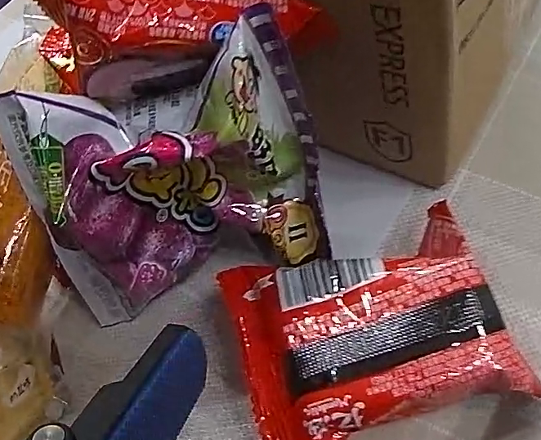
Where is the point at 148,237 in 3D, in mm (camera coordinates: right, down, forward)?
(-38, 6, 152)

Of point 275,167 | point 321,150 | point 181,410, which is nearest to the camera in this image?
point 181,410

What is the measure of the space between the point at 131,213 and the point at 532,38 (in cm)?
19.8

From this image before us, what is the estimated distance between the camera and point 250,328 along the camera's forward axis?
146 mm

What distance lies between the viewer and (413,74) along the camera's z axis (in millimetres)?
139

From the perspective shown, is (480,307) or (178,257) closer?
(480,307)

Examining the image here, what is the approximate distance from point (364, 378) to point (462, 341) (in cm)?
2.6

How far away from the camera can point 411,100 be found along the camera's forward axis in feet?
0.49

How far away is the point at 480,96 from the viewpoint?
6.67 inches

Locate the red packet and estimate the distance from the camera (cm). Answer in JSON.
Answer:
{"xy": [380, 355], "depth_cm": 12.2}

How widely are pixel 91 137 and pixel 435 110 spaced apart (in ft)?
0.34

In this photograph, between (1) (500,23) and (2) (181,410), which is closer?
(2) (181,410)

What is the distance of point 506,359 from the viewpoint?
0.11 meters

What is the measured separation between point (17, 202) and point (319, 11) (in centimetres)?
10.9

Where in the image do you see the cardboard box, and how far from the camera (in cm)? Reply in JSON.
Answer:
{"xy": [388, 20], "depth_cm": 12.7}

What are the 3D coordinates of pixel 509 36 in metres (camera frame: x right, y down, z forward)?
(0.094, -0.076, 0.177)

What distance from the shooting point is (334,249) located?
173 mm

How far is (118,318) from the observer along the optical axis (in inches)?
6.90

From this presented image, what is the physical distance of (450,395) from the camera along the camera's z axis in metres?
0.12
